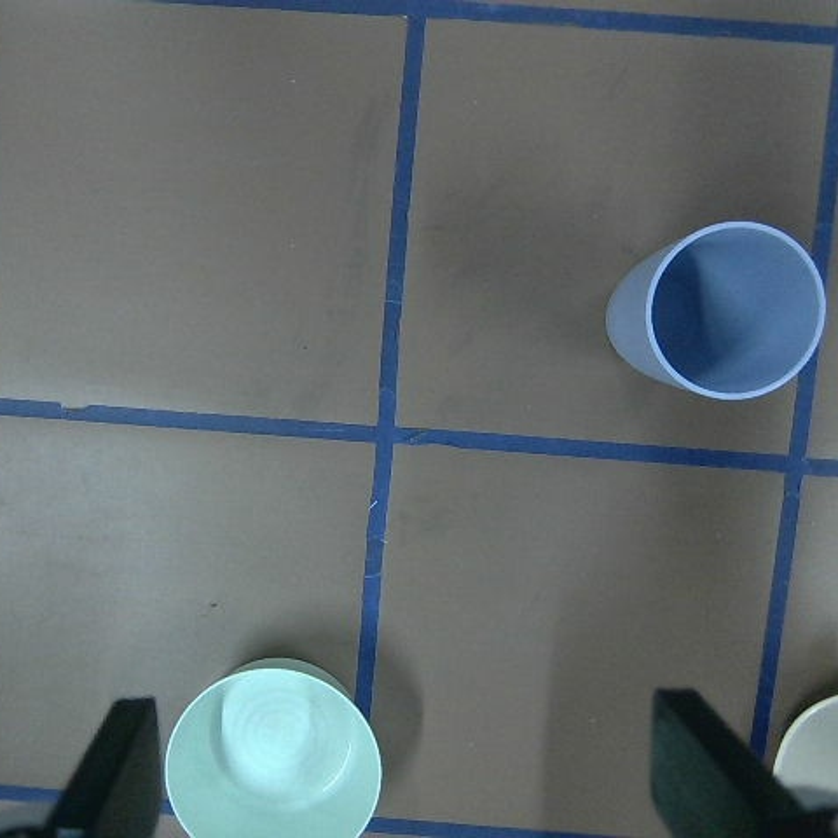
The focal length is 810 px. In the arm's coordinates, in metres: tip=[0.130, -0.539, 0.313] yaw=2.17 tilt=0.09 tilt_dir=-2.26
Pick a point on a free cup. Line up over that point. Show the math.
Free cup: pixel (721, 315)
Going straight down, the gripper lands at: (376, 502)
Offset right in the picture: about 0.188 m
Offset up in the picture: about 0.101 m
Picture right, in the arm's axes = (cos(yaw), sin(yaw)) = (cos(2.17), sin(2.17)) = (-0.564, 0.826)
Picture up, in the arm's axes = (-sin(yaw), cos(yaw)) = (-0.826, -0.564)
Move = offset right * picture right + offset up * picture up = 0.188 * (-0.564, 0.826) + 0.101 * (-0.826, -0.564) = (-0.189, 0.098) m
New position = tip + move = (0.130, -0.539) + (-0.189, 0.098) = (-0.059, -0.441) m
Distance to move = sqrt((-0.189)^2 + 0.098^2) = 0.213 m
Lined up already (within 0.02 m)? 0.213 >= 0.02, so no
